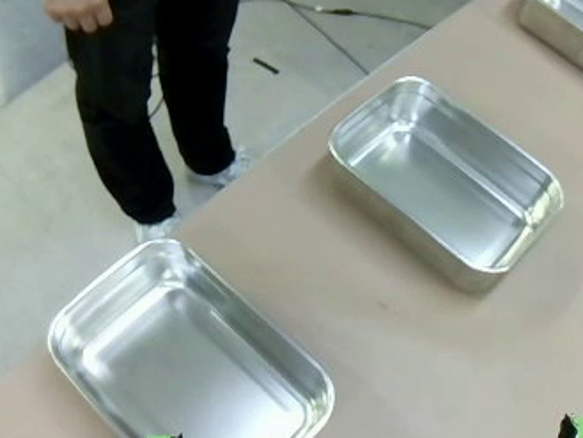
Prompt: How far is the surface at (396,415) to the surface at (369,277)? A rough figure will do. Spell it out.
Response: one hundred eighteen millimetres

Prompt: Give the depth of the surface at (373,328) relative to the camera. A rough figure will do. Spell it out.
Response: five hundred one millimetres

Prompt: Where along the depth axis is the surface at (369,277), counting from the camera? A rough figure will do. Spell it out.
Response: five hundred twenty-four millimetres

Prompt: How far off is the surface at (396,415) from whoever took this picture? A rough figure will do. Spell it out.
Response: four hundred sixty-three millimetres

Prompt: Kindly provide the distance between the surface at (153,220) and the surface at (419,183). A rough figure will do. Spell it out.
Response: eight hundred thirty-three millimetres

